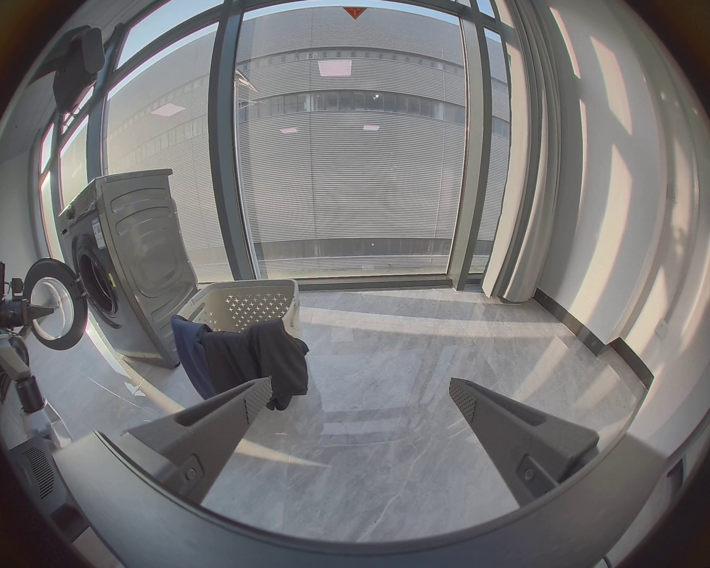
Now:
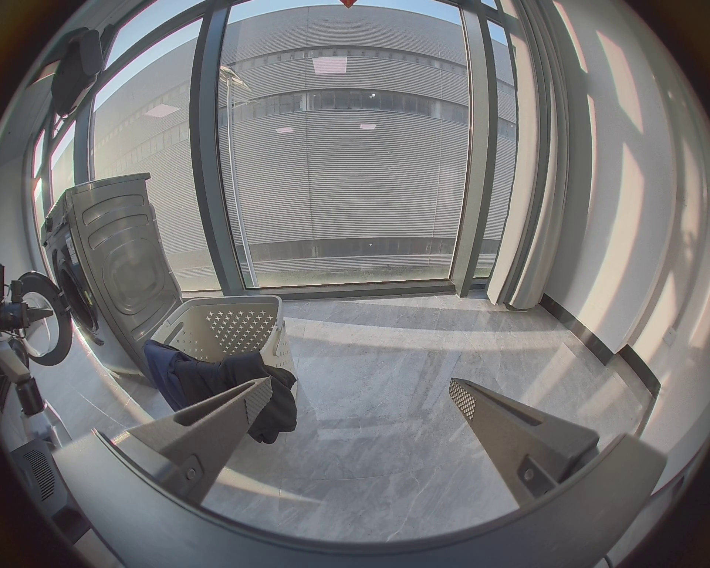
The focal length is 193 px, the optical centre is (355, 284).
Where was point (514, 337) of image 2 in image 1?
[507, 327]
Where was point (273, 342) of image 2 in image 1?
[291, 315]
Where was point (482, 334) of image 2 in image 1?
[476, 323]
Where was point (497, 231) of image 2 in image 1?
[491, 230]
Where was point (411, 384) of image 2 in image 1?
[409, 363]
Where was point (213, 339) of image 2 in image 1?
[230, 320]
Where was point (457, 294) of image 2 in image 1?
[454, 288]
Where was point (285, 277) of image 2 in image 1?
[294, 270]
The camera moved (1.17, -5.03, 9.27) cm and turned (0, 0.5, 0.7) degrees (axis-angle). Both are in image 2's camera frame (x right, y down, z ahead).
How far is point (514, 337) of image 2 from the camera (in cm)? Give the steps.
Match in image 1: (507, 327)
Lens distortion: too large to triangulate
Depth by eye ≈ 81.8 cm
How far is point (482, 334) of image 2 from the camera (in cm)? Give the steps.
Match in image 1: (476, 323)
Lens distortion: too large to triangulate
Depth by eye ≈ 86.5 cm
